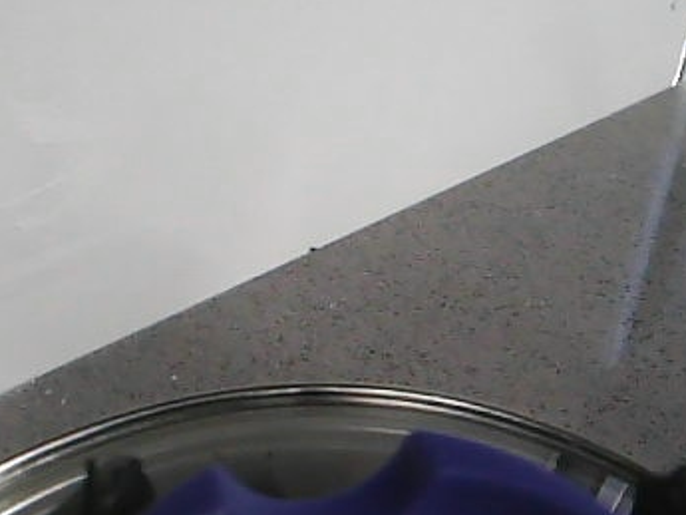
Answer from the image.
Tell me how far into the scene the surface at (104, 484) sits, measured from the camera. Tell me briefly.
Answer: From where the picture was taken, the surface at (104, 484) is about 102 mm away.
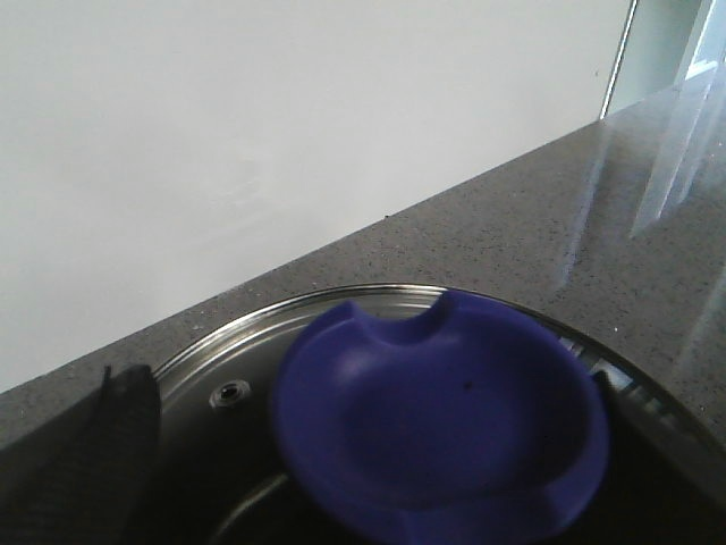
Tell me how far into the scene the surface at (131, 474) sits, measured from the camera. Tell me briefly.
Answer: From where the picture was taken, the surface at (131, 474) is about 93 mm away.
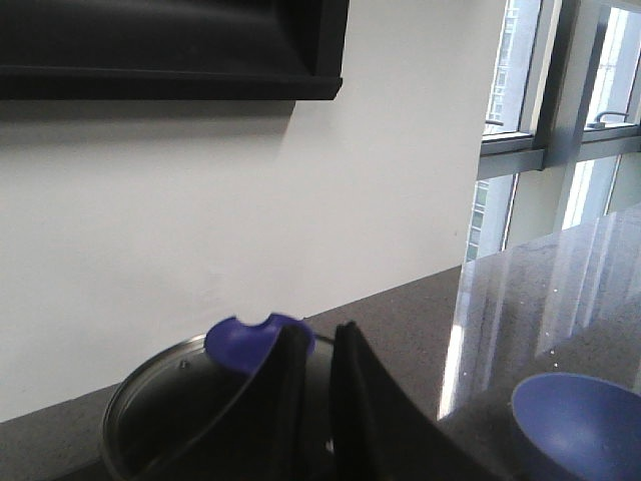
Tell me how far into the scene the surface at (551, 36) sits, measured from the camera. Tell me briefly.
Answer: From where the picture was taken, the surface at (551, 36) is about 1475 mm away.
